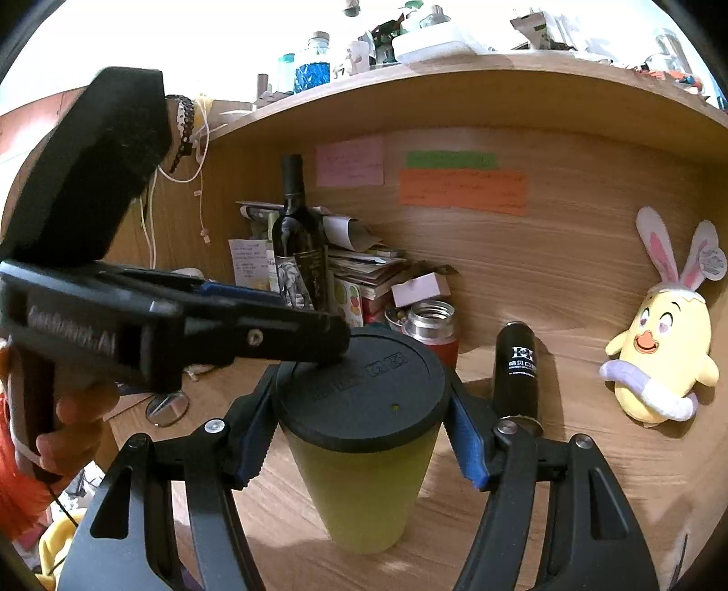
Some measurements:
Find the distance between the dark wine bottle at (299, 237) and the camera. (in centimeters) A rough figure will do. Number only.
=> 36
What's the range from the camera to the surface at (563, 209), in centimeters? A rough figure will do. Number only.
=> 30
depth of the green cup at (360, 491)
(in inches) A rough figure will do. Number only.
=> 3
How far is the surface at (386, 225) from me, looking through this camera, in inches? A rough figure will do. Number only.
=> 19
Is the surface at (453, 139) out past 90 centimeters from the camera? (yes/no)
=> No
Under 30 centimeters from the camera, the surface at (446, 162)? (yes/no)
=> No
